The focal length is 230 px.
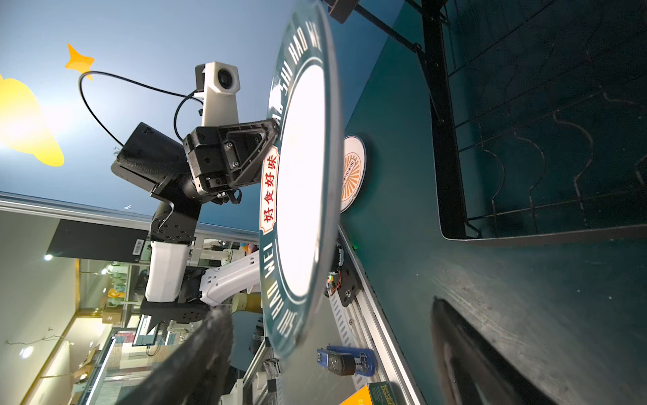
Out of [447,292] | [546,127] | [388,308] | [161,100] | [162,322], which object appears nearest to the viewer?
[546,127]

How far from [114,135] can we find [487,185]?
81.5cm

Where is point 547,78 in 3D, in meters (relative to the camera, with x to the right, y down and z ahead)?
(0.256, -0.115, 0.261)

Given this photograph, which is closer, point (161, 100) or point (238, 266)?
point (238, 266)

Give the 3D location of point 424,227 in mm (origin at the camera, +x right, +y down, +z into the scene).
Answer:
(159, 65, 366)

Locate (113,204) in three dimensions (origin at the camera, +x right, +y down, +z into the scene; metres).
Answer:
(-0.628, 0.054, 0.669)

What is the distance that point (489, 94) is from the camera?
0.315 m

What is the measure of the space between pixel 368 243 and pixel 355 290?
9.2 cm

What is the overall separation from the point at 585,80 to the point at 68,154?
38.92 inches

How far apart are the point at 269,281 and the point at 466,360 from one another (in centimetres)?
15.9

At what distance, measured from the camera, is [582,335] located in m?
0.203

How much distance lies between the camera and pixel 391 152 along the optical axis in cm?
46.8

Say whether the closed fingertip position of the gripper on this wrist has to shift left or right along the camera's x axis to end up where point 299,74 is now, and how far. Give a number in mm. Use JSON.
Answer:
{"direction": "left", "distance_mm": 19}

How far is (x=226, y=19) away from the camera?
0.526 metres

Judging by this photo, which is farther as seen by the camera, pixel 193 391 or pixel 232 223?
pixel 232 223

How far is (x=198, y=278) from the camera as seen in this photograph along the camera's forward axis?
0.465 metres

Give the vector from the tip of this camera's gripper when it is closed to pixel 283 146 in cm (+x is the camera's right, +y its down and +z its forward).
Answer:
(-3.8, -8.5, 11.9)

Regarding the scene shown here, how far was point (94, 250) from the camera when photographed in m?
0.810

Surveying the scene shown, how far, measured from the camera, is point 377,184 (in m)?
0.483

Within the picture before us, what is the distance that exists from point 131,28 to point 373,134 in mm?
575

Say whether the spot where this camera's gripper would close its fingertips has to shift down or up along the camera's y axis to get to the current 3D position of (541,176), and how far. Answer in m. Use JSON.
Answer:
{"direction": "up", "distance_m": 0.058}

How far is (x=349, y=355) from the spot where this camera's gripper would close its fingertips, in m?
0.365

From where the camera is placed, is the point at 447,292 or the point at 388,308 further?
the point at 388,308

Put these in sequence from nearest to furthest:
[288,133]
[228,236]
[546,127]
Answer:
[288,133]
[546,127]
[228,236]

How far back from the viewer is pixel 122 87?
1.768ft

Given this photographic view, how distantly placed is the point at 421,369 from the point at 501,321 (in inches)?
5.45

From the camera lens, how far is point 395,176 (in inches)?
17.37
